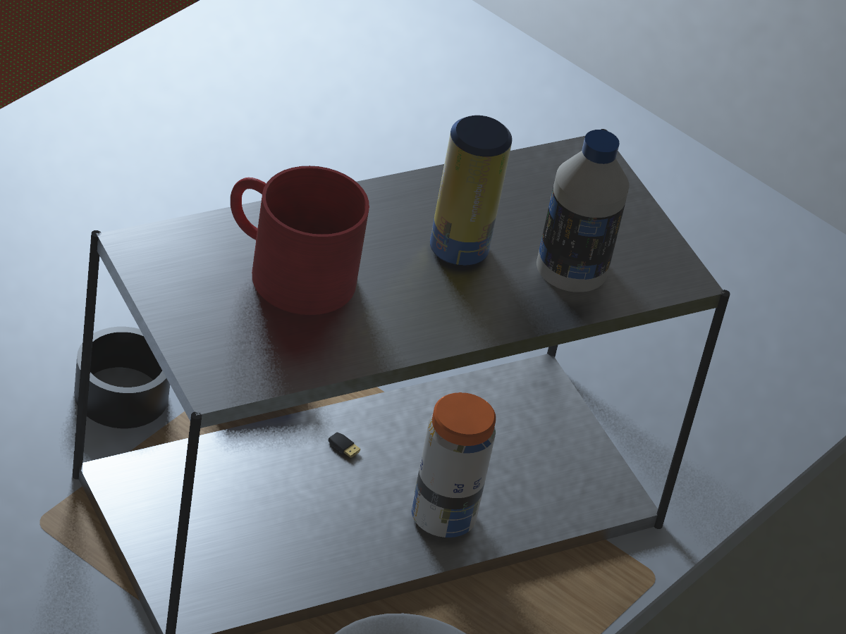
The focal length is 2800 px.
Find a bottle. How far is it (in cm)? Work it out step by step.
Position in the image: (584, 216)
Edge pixels: (550, 202), (621, 219)
Apparent span = sqrt((621 - 550)^2 + (219 - 202)^2) = 73 px
Real span ≈ 6.3 cm
Depth = focal length * real span / apparent span = 2800 * 6.3 / 73 = 241.6 cm
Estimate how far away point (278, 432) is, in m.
2.674
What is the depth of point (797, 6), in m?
2.933
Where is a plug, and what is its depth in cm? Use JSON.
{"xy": [343, 444], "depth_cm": 266.4}
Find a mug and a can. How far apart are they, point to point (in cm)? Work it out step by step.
Mug: at (305, 237), depth ≈ 231.6 cm
Can: at (470, 190), depth ≈ 238.4 cm
Difference across the image ≈ 14.4 cm
Depth difference = 238.4 - 231.6 = 6.8 cm
Straight-line distance = sqrt(difference across the image^2 + depth difference^2) = sqrt(14.4^2 + 6.8^2) = 15.9 cm
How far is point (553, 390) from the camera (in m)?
2.770
